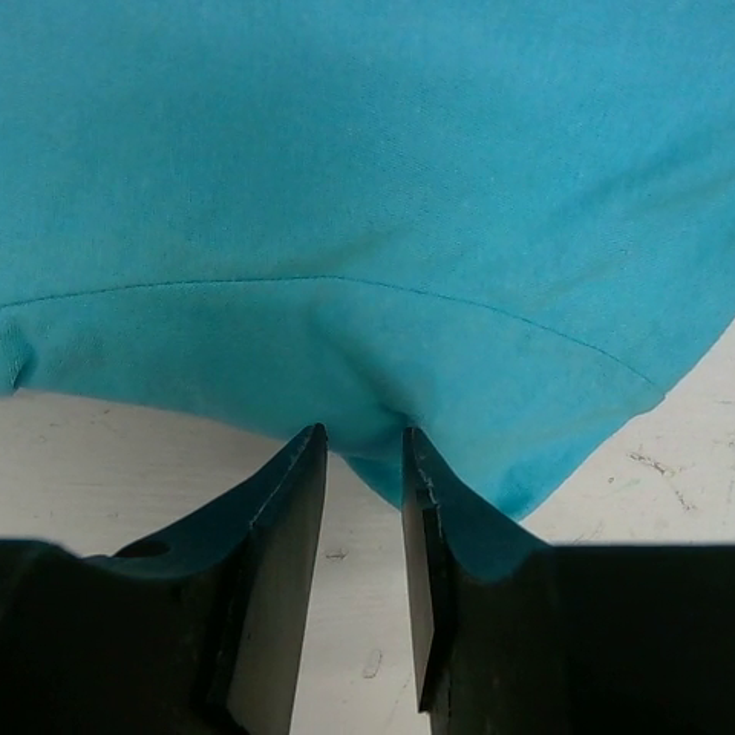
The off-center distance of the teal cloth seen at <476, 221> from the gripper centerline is 1.1 inches to the right.
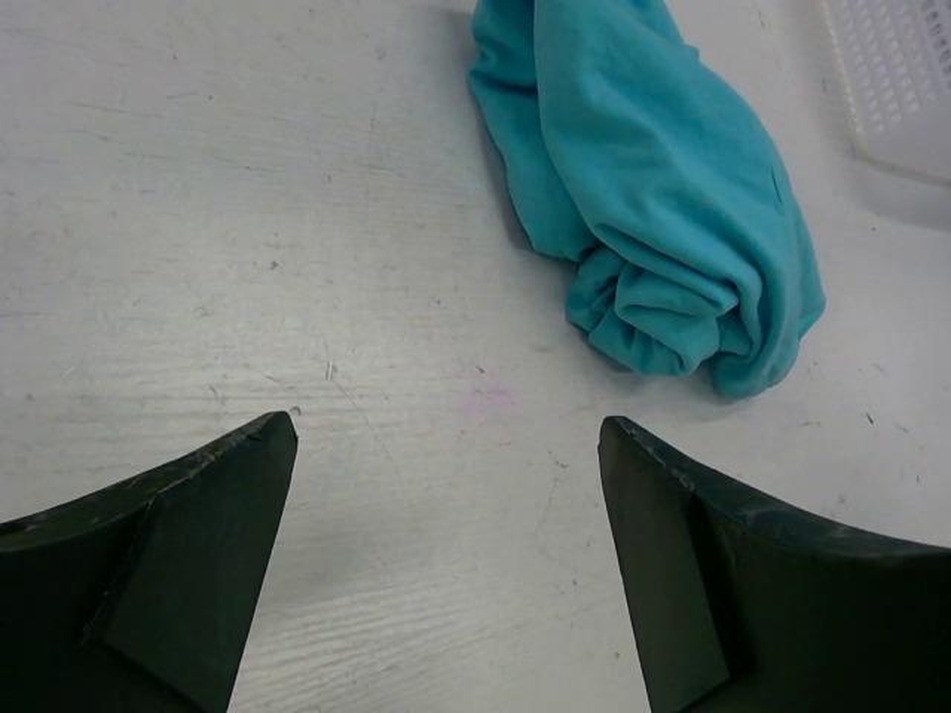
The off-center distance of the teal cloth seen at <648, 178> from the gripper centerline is 3.1 inches to the right.
